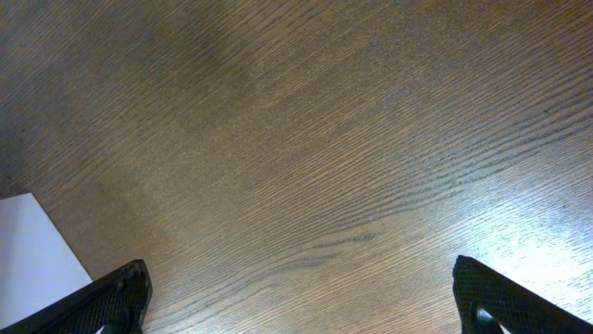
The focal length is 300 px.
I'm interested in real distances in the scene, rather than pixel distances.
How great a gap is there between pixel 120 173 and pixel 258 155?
132 mm

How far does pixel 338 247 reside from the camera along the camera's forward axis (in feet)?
0.837

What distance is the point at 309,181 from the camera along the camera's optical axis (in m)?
0.249

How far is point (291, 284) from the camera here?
10.55 inches

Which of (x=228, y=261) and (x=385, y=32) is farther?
(x=228, y=261)

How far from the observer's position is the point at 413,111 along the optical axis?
0.745ft

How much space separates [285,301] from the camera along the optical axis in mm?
271

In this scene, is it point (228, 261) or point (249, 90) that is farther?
point (228, 261)

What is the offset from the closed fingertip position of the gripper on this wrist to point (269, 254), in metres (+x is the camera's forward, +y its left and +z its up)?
(0.171, 0.022, -0.044)

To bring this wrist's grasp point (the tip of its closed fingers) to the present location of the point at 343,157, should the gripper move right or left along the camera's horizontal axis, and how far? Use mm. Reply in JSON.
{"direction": "right", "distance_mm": 40}

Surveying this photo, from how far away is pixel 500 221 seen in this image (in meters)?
0.231

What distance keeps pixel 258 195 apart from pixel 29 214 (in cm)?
22.0

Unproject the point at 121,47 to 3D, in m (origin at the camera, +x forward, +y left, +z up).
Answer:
(0.252, 0.146, 0.100)

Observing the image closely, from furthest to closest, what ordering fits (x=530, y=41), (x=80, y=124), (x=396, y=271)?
(x=80, y=124), (x=396, y=271), (x=530, y=41)

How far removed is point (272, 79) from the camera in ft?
0.781

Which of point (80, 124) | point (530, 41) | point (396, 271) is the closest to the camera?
point (530, 41)

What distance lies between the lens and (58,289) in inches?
10.59

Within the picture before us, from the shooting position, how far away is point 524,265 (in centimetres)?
23.5

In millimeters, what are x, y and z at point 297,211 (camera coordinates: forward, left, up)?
(255, -3, -38)

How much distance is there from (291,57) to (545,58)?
179 mm

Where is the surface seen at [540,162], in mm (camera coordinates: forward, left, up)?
(220, -183, 2)

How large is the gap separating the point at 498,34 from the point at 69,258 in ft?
1.362

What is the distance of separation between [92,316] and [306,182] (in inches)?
7.47

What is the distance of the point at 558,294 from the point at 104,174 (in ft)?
1.303

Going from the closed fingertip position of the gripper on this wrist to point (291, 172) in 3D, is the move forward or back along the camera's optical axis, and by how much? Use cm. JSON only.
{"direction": "forward", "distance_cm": 15.5}

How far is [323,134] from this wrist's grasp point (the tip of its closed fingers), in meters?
0.159

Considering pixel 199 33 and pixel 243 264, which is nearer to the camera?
pixel 199 33
